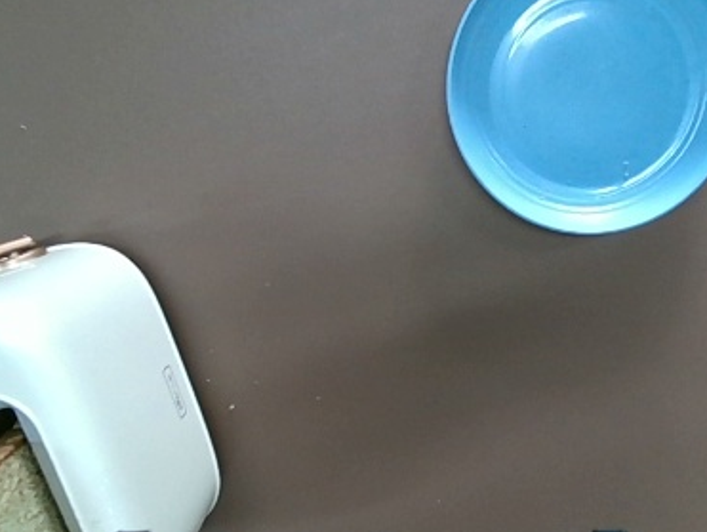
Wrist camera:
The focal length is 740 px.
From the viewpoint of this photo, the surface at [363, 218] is 53.0cm away.
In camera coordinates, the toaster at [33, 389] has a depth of 40.0cm.
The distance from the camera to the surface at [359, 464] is 57.4cm.
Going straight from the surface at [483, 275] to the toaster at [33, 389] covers 29.8cm.
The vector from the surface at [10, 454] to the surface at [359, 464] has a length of 25.6cm.
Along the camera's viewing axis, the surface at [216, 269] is 54.6cm out.
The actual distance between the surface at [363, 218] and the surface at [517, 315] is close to 13.4cm.
